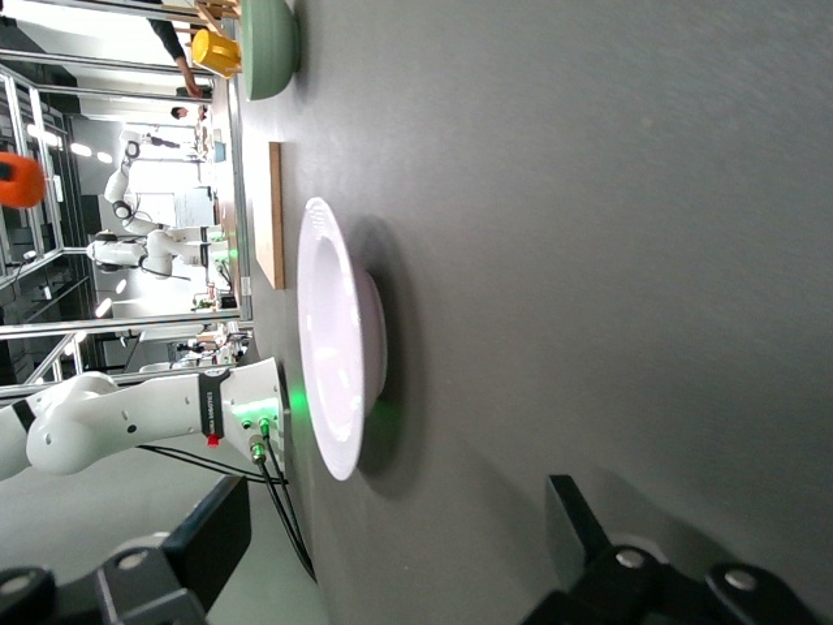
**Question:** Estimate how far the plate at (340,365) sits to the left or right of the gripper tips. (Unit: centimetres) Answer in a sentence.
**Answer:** I need to move sideways to line up with the plate at (340,365), and the move is 5.5 centimetres left.

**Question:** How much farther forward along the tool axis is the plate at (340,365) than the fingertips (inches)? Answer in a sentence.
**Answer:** The fingertips would draw even with the plate at (340,365) after a forward move of 10.6 inches.

